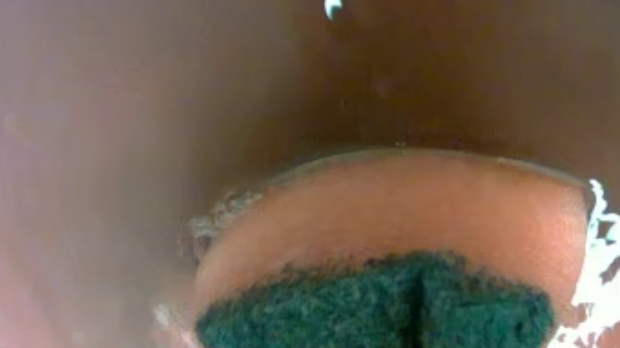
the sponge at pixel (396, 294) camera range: 6.8 centimeters
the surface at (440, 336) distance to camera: 6.6 centimeters
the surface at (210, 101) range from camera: 8.5 centimeters
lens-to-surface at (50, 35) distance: 8.7 centimeters
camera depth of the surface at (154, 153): 9.0 centimeters
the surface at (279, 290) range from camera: 7.3 centimeters
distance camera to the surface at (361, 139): 8.2 centimeters
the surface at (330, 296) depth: 7.0 centimeters
